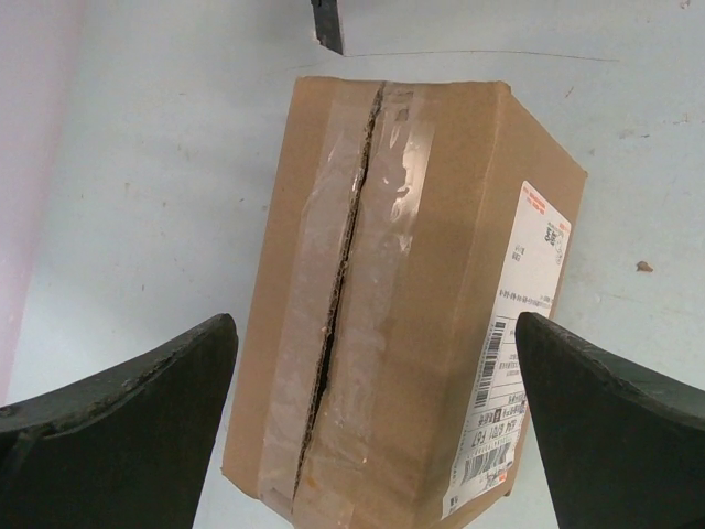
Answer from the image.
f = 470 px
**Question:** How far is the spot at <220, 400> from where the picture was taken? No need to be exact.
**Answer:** 137 mm, roughly.

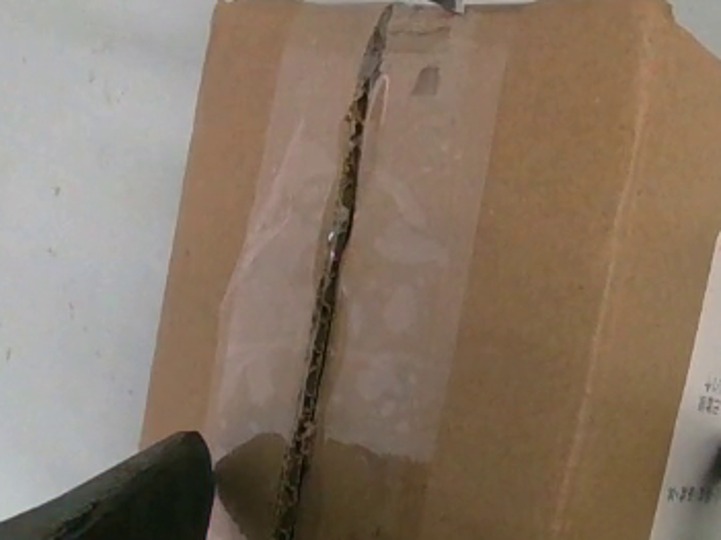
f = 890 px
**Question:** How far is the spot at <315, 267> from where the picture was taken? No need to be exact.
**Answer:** 143 mm, roughly.

